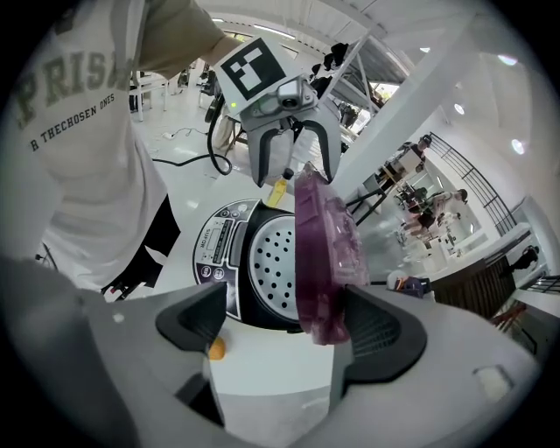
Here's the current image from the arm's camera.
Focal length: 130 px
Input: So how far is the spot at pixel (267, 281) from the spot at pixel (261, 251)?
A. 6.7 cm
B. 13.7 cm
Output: A
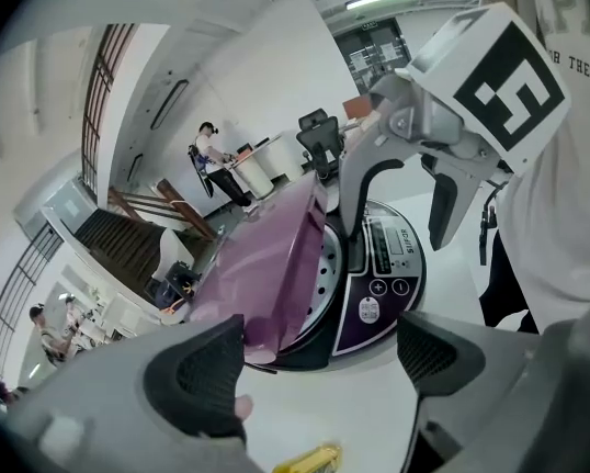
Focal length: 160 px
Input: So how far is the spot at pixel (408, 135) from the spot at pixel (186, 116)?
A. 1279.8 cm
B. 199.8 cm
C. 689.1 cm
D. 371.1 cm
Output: D
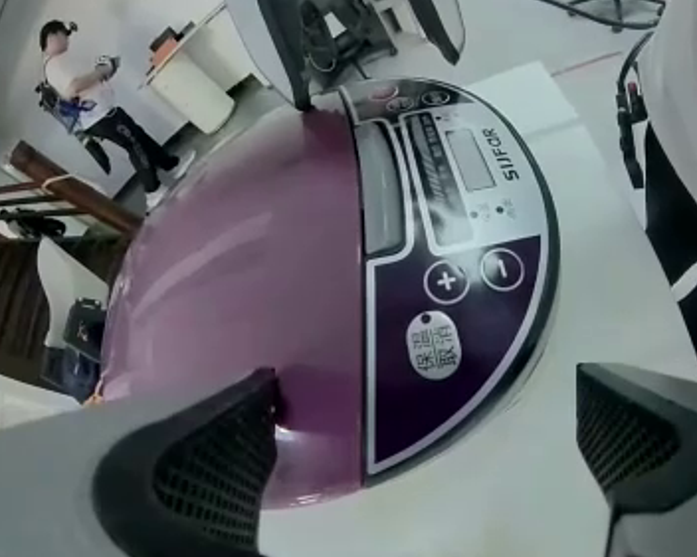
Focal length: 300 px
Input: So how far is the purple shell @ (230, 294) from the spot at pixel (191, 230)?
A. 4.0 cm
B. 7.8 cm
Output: A
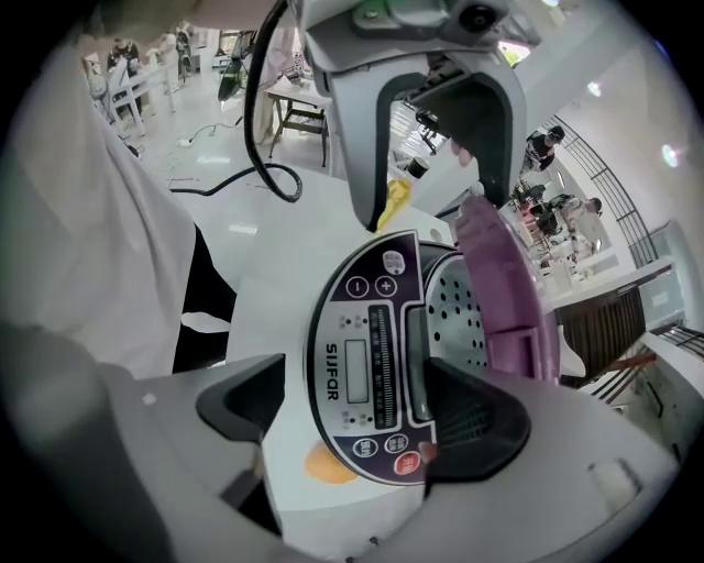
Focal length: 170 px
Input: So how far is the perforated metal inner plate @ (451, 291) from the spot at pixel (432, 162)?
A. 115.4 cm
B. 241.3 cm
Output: A
